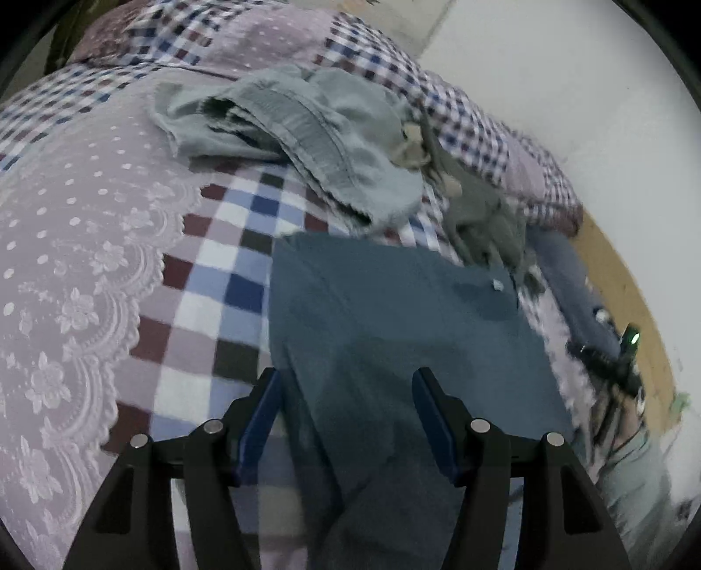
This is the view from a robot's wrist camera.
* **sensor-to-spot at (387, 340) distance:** 18.3 centimetres
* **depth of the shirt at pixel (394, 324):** 20.0 centimetres
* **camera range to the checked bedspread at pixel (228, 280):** 15.4 centimetres
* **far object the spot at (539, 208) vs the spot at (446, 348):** the spot at (539, 208)
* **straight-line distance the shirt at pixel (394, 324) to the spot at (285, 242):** 9.9 centimetres
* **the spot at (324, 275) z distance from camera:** 18.5 centimetres
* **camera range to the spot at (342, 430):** 11.8 centimetres
